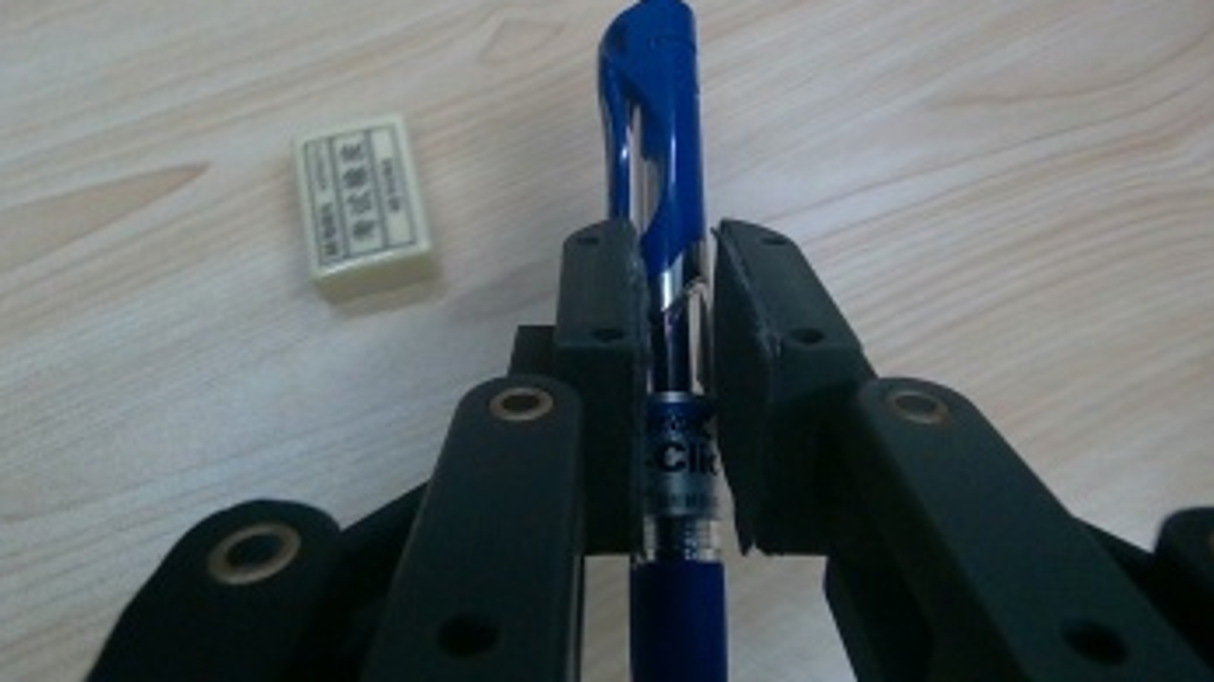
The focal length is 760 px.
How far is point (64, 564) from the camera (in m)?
0.125
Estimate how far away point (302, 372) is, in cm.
14.0
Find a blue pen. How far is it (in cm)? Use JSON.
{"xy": [645, 61], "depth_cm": 12.5}
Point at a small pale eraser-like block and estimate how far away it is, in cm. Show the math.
Pixel: (369, 232)
Opposite edges: (343, 127), (378, 288)
Size in the image = √((378 − 343)² + (288 − 127)²) = 165 px
Actual size ≈ 3.3 cm
Depth = focal length × actual size / size in the image = 760 × 3.3 / 165 = 15.2 cm
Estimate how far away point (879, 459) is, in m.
0.066
